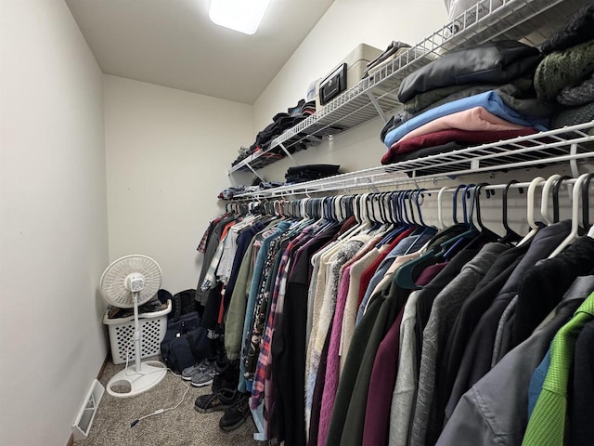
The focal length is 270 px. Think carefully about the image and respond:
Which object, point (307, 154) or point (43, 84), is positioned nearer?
point (43, 84)

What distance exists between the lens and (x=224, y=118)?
2.88 m

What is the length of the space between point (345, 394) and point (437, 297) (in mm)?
301

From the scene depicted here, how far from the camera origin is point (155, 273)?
2.03 m

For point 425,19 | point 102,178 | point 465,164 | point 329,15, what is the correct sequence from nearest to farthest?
point 465,164 < point 425,19 < point 329,15 < point 102,178

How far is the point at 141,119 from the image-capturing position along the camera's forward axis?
2520 millimetres

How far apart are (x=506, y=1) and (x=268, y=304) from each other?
44.5 inches

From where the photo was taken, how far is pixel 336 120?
132 centimetres

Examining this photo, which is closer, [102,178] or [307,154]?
[307,154]

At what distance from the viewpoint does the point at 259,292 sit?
119cm

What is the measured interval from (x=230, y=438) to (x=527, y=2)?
199cm

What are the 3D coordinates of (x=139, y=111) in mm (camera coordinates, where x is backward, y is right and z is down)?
(-2514, -1490, -1051)

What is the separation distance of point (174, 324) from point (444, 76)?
8.23 ft

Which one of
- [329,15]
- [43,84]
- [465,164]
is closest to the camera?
[465,164]

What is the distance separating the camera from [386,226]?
95 cm

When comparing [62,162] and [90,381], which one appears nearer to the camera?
[62,162]

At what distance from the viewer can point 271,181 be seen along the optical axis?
246 centimetres

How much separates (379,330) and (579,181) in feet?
1.49

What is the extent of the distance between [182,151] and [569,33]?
2779 millimetres

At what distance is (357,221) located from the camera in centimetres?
107

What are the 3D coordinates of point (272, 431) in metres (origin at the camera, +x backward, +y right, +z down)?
(-0.94, -0.09, 0.74)

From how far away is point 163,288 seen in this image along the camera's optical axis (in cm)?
262

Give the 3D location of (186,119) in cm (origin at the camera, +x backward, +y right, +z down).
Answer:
(-270, -113, -105)
